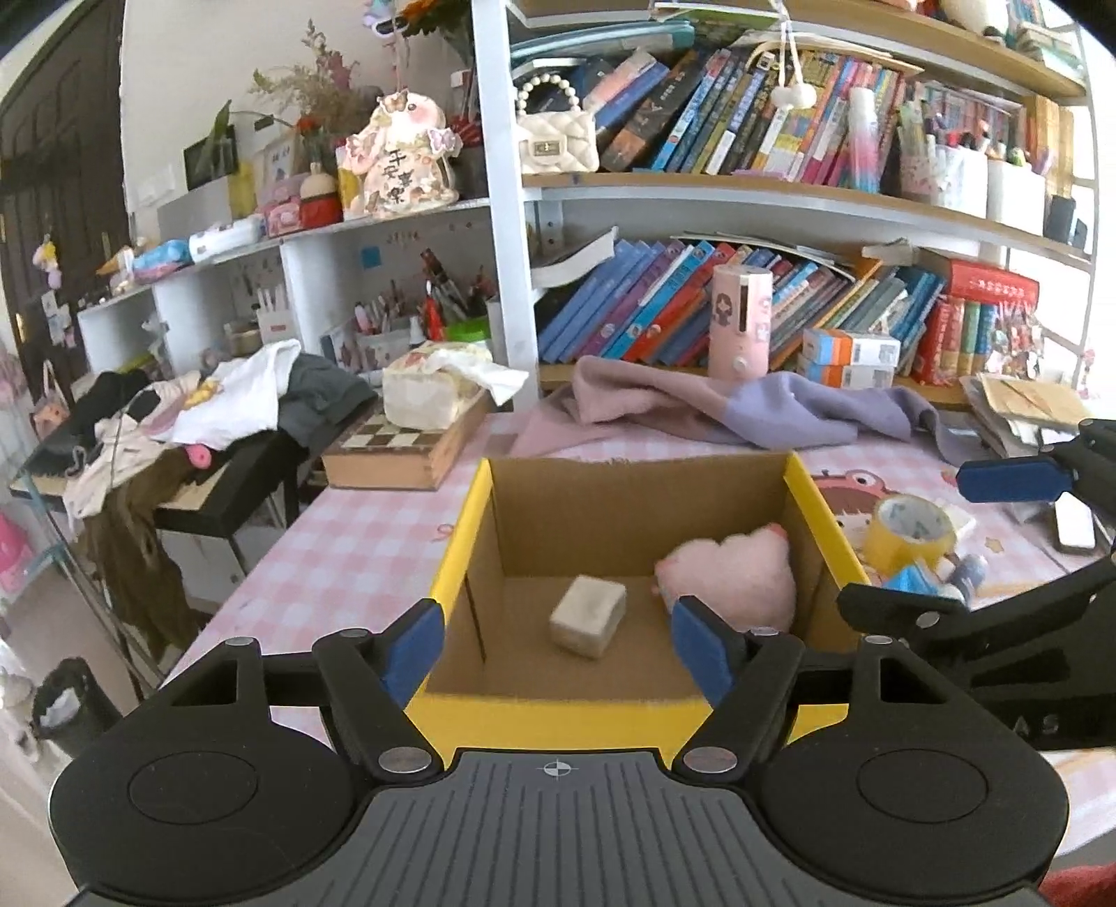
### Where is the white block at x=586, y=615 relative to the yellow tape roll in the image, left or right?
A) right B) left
B) left

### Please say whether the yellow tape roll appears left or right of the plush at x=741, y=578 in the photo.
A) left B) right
B) right

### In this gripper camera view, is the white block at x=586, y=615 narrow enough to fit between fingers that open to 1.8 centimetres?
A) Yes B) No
B) No

